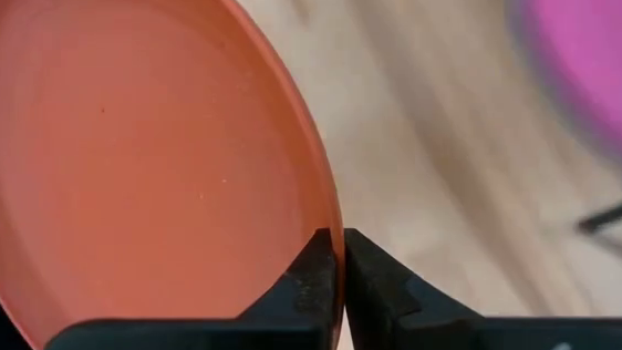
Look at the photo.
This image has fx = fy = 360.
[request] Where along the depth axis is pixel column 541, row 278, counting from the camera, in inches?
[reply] 11.3in
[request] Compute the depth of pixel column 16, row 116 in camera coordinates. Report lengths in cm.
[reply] 16.1cm
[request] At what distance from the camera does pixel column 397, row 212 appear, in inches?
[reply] 12.8in
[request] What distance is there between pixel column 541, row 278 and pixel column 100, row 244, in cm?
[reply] 31.3cm
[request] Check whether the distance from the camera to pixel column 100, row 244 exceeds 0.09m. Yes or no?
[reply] Yes
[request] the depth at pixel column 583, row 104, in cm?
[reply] 27.2cm
